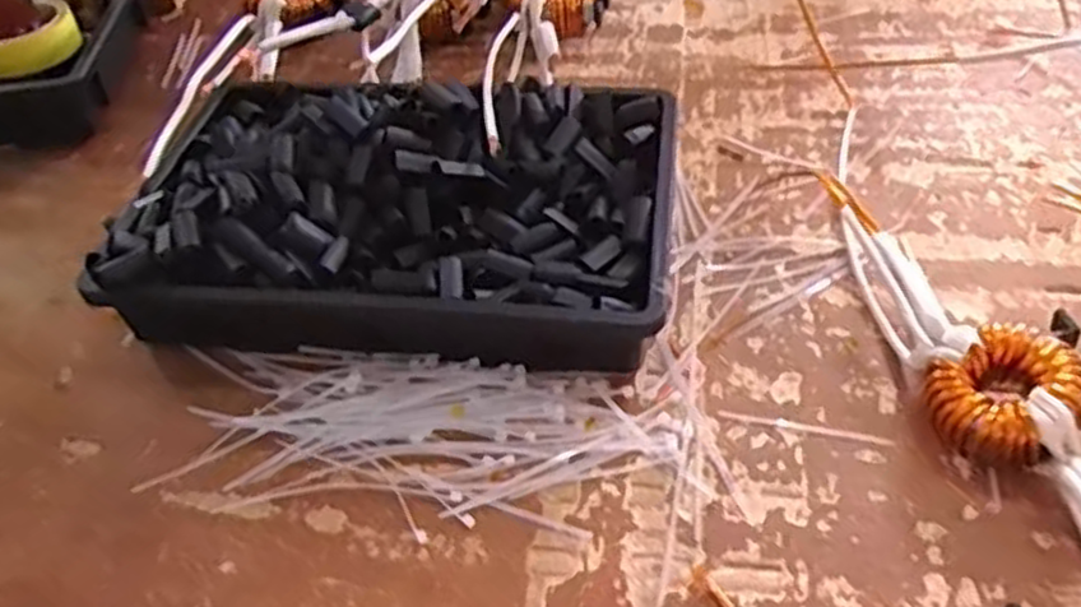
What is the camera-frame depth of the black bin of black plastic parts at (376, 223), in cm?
60.8
